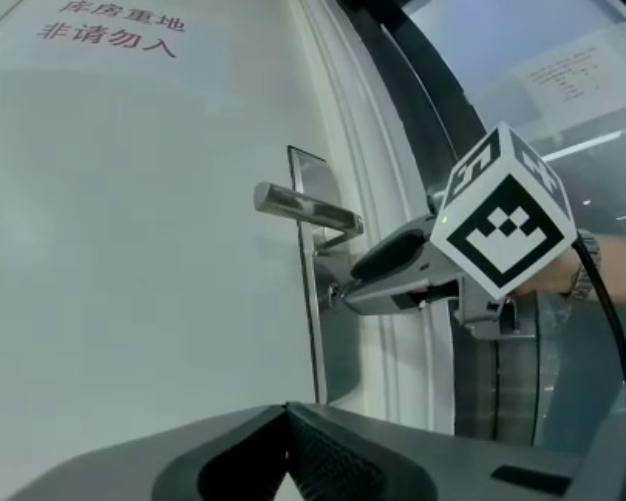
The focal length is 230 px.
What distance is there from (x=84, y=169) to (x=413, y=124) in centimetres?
71.0

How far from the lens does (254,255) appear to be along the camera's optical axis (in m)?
0.23

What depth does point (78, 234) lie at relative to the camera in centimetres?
12.8

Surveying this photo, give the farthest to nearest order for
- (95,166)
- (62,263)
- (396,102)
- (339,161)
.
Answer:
(396,102)
(339,161)
(95,166)
(62,263)

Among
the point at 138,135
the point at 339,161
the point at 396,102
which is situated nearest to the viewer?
the point at 138,135

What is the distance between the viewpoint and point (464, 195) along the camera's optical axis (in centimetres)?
12.8

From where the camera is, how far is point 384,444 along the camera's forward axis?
0.201 ft

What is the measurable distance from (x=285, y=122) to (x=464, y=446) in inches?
14.68

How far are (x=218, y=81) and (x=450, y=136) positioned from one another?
24.99 inches

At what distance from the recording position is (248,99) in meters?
0.29

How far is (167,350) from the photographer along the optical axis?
14.8cm

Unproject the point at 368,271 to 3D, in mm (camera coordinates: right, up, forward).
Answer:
(60, -22, 252)

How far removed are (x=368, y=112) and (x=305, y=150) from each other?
0.611 feet

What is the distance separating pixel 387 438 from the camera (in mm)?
66

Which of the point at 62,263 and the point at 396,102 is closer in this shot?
the point at 62,263

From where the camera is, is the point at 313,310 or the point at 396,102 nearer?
the point at 313,310

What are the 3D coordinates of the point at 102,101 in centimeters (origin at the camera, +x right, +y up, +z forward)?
(-19.8, 16.0, 16.2)

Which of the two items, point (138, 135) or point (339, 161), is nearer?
point (138, 135)

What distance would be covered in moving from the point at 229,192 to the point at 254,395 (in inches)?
7.91

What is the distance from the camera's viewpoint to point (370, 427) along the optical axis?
0.245 ft

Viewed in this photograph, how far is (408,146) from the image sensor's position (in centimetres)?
58.5

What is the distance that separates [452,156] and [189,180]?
0.64 m

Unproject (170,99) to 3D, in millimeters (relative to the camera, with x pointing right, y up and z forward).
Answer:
(-148, 174, 214)
